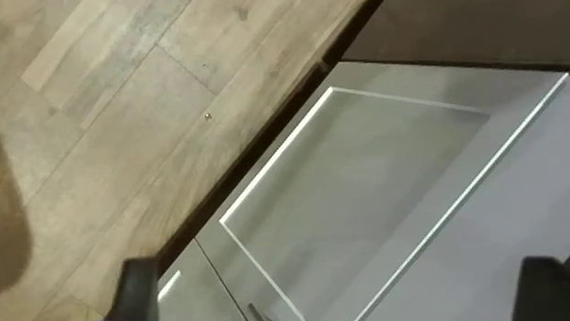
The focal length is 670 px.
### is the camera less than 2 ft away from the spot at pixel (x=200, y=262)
Nope.

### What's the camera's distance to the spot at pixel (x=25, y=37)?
3.9 ft.

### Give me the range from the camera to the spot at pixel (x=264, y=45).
4.4 ft.

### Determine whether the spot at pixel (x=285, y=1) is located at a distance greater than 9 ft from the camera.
Nope.

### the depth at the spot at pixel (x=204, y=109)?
4.3 ft.

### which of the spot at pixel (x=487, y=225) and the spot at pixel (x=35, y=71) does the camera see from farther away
The spot at pixel (x=35, y=71).

